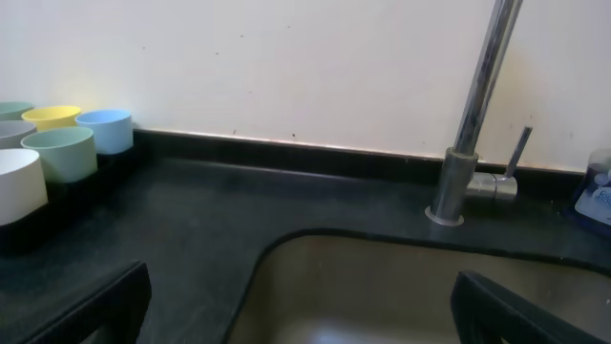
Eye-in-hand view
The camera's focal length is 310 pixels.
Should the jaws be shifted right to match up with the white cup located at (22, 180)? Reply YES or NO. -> NO
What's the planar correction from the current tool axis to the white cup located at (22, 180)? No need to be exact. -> It's 29 cm left and 8 cm down.
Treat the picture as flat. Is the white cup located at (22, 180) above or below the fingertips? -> The white cup located at (22, 180) appears above the fingertips in the picture.
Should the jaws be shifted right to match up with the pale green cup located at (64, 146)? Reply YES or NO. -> NO
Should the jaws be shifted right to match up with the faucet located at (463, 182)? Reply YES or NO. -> YES
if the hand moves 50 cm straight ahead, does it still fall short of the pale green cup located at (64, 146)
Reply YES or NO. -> NO
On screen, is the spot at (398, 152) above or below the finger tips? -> The spot at (398, 152) appears above the finger tips in the image.
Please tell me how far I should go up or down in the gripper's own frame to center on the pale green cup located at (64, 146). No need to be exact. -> Move the gripper 7 cm down.
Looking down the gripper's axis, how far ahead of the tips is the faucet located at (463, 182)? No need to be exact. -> 25 cm ahead.
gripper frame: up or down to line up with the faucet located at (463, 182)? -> Move the gripper down.
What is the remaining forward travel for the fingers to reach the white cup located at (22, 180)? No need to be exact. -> 20 cm forward.
